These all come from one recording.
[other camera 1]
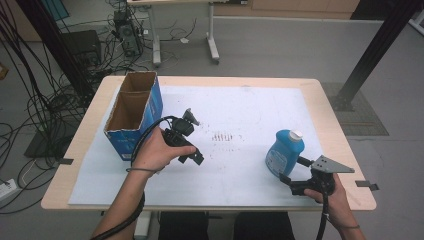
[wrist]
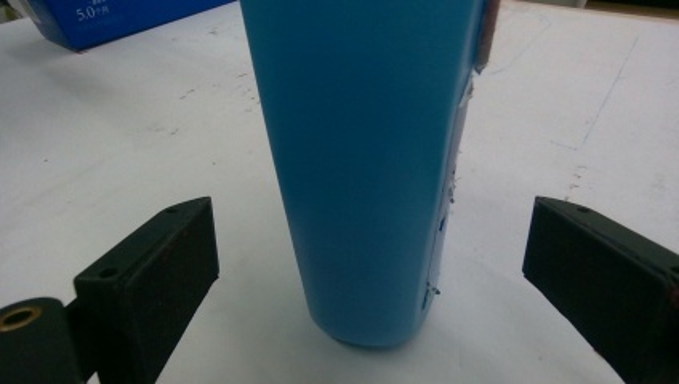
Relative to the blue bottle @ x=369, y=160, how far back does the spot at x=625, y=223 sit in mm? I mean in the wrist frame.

Along the depth axis, the spot at x=625, y=223 lies beyond the blue bottle @ x=369, y=160 by 90 millimeters.

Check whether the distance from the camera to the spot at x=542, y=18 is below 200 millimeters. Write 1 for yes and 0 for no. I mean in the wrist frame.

0

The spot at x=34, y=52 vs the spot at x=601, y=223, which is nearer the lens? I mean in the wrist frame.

Of the spot at x=34, y=52 and the spot at x=601, y=223, the camera is closer to the spot at x=601, y=223.

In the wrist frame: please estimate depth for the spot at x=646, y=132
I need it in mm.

The spot at x=646, y=132 is at a depth of 204 millimeters.

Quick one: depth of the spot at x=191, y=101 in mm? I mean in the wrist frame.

From the lens, the spot at x=191, y=101 is about 268 millimeters away.

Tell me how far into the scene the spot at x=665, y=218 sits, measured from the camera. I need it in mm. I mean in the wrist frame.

The spot at x=665, y=218 has a depth from the camera of 156 millimeters.

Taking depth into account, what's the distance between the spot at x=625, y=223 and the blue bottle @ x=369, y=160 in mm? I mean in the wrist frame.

The 3D distance between the spot at x=625, y=223 and the blue bottle @ x=369, y=160 comes to 154 millimeters.

